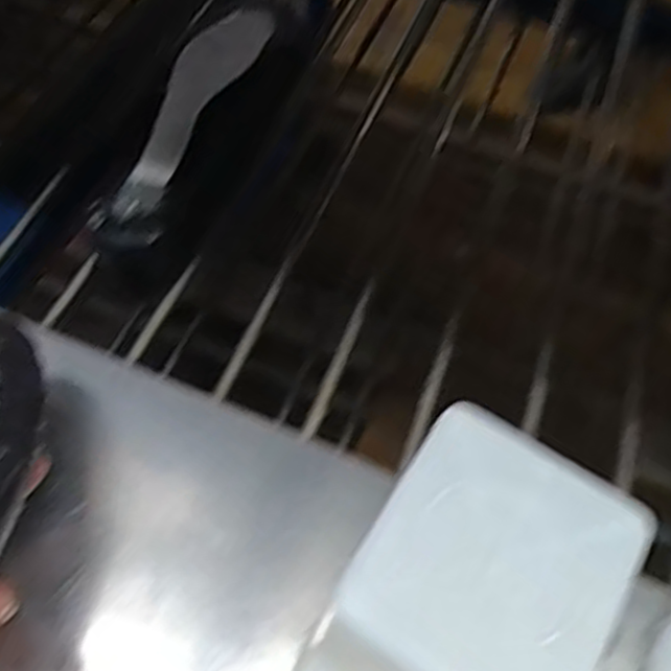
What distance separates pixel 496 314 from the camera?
0.900m

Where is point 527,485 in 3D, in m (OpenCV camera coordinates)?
(0.079, 0.061, 0.330)

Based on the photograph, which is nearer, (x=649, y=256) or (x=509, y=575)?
(x=509, y=575)

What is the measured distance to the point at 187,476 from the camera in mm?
425

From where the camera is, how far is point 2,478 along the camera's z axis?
30.9cm

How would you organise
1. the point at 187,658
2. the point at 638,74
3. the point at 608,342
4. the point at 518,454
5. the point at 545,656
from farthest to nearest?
the point at 638,74 → the point at 608,342 → the point at 187,658 → the point at 518,454 → the point at 545,656

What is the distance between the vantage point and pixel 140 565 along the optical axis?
1.305ft

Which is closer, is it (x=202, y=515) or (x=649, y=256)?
(x=202, y=515)

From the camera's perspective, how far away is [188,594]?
394mm

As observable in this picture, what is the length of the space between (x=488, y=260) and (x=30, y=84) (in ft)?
2.273

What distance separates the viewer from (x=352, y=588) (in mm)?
309

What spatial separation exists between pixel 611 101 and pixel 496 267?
0.312 metres

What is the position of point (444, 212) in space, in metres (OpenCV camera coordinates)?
(0.132, -0.151, 0.939)

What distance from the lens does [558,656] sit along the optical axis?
29.9cm

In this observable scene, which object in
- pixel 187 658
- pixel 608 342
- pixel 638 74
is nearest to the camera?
pixel 187 658

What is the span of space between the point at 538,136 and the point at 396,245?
29.5 centimetres

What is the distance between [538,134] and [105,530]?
0.813 m

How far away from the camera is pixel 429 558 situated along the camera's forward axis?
12.37 inches

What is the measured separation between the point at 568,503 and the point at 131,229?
0.323 m

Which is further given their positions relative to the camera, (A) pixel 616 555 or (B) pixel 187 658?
(B) pixel 187 658

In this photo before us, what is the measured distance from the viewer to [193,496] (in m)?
0.419

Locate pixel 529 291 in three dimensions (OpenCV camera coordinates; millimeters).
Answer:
(228, -55, 924)

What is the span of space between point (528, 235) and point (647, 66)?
301mm
